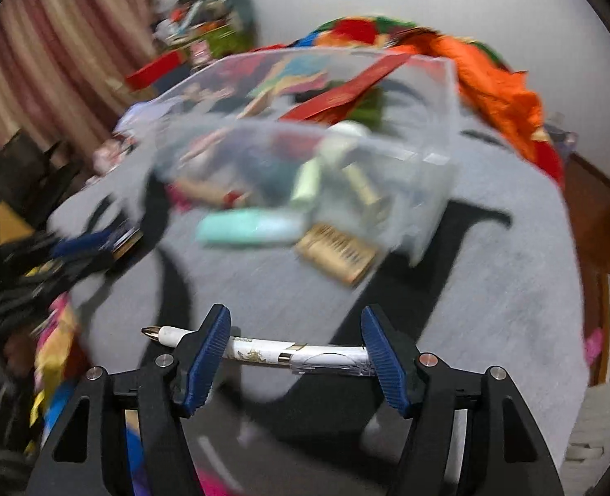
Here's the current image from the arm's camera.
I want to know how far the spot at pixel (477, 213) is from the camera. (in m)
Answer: 0.146
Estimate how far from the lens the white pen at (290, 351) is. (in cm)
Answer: 11.1
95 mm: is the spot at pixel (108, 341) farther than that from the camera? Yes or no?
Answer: yes
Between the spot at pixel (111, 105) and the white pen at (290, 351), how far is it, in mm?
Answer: 2038
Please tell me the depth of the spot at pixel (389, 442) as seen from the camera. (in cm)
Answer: 9.0
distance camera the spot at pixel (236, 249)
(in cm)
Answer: 15.9
